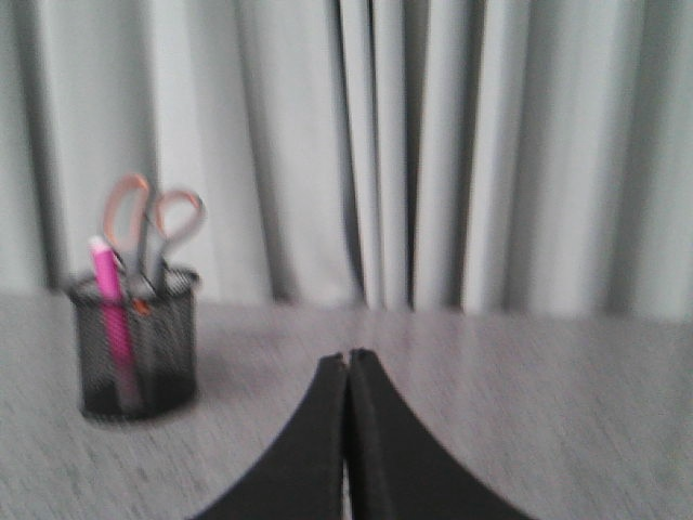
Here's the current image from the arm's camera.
Quick one: the spot at pixel (94, 333) or the spot at pixel (589, 139), which is farther out from the camera?
(A) the spot at pixel (94, 333) (B) the spot at pixel (589, 139)
-> B
Tell me the distance between the camera and the spot at pixel (208, 434).
(A) 142 millimetres (B) 226 millimetres (C) 360 millimetres
-> C
Estimate depth: the spot at pixel (631, 394).
(A) 869 millimetres (B) 613 millimetres (C) 432 millimetres
-> C
Where along the depth axis is the spot at pixel (310, 155), counting from the camera?
(A) 636 millimetres (B) 303 millimetres (C) 1333 millimetres (D) 144 millimetres
-> A
